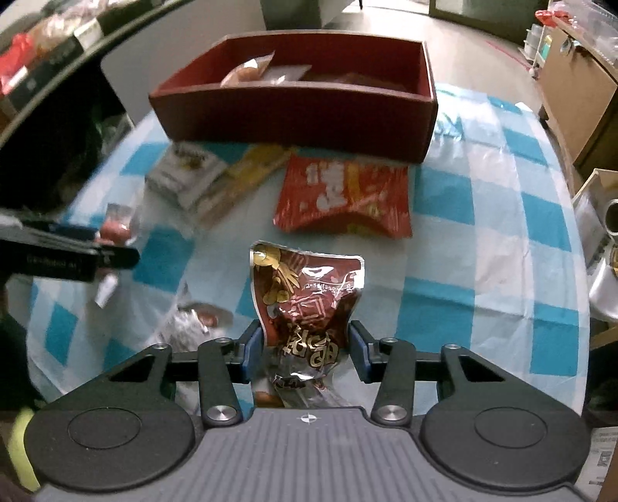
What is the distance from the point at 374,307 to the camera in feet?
0.611

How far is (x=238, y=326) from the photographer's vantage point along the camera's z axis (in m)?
0.190

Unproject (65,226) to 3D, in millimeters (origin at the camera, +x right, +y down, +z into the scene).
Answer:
(-213, -31, 183)

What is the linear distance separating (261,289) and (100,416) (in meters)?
0.099

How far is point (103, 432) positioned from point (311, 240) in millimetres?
186

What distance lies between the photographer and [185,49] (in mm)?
472

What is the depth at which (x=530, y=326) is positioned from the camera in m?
0.162

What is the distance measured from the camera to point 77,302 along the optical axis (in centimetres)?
21.2

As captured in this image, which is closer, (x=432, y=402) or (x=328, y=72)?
(x=432, y=402)

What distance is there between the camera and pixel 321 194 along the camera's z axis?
21.7 cm

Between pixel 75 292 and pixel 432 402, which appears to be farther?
pixel 75 292

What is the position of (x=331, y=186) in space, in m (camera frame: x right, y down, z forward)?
(0.017, -0.059, 0.219)

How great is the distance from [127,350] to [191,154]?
0.616 feet

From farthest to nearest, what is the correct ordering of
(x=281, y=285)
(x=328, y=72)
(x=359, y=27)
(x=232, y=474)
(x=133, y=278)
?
(x=359, y=27)
(x=328, y=72)
(x=133, y=278)
(x=281, y=285)
(x=232, y=474)

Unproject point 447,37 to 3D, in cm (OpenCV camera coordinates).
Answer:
(67.7, -110.3, 96.6)

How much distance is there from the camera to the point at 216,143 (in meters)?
0.278

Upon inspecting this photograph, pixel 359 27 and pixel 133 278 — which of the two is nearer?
pixel 133 278

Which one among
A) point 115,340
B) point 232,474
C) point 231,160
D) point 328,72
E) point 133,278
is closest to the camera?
point 232,474

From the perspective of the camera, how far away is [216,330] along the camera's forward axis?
7.49 inches

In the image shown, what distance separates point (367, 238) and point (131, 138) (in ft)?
1.132

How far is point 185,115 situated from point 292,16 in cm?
83.4

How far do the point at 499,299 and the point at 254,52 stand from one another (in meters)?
0.417

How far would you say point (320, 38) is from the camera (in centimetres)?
29.1
